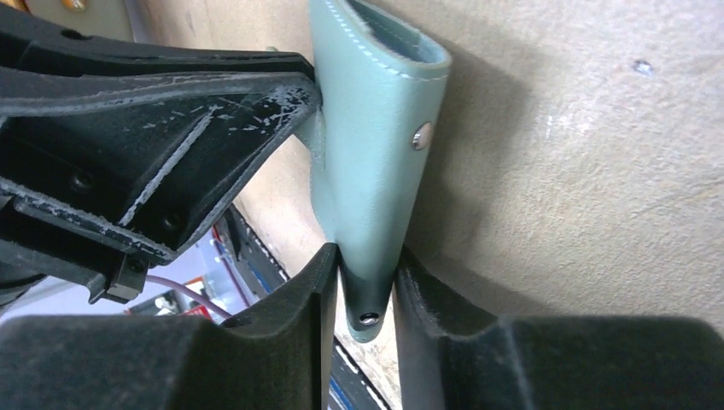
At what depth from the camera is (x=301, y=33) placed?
0.150 m

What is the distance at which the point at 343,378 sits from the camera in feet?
0.943

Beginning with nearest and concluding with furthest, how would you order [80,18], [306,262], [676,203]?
[676,203] → [306,262] → [80,18]

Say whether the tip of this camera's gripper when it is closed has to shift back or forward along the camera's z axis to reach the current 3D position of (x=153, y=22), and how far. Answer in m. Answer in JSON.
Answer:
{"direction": "forward", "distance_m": 0.230}

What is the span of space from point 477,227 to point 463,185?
0.013m

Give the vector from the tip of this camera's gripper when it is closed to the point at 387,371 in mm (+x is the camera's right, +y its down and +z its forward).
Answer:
(12, 78, 66)

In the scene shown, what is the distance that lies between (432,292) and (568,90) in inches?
2.15

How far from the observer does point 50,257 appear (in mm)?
117

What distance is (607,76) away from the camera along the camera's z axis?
6.8 centimetres

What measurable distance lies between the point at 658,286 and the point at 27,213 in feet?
0.549

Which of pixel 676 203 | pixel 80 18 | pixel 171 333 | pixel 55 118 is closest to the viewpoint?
pixel 171 333

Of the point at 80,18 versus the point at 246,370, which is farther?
the point at 80,18

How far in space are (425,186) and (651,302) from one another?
67 mm

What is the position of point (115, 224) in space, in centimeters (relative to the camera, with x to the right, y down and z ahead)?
(-8.4, 0.4, 12.2)

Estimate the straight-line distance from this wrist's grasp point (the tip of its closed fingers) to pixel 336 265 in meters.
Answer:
0.024

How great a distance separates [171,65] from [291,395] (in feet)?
0.374

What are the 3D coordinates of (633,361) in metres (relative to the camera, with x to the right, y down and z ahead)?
(0.023, 0.013, 0.032)

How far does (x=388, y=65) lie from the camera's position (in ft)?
0.250

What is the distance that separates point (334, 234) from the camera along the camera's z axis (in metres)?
0.139

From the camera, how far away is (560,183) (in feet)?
0.275

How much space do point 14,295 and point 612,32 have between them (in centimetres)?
21.6

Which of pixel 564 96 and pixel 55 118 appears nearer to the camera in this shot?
pixel 564 96

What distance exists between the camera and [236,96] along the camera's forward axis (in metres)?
0.116

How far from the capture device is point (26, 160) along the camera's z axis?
10.9 centimetres

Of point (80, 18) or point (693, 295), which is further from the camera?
point (80, 18)

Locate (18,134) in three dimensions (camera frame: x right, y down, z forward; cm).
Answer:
(-10.3, -2.2, 10.7)

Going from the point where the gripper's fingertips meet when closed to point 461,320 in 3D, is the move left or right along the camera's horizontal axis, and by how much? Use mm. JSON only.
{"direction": "right", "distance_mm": 20}
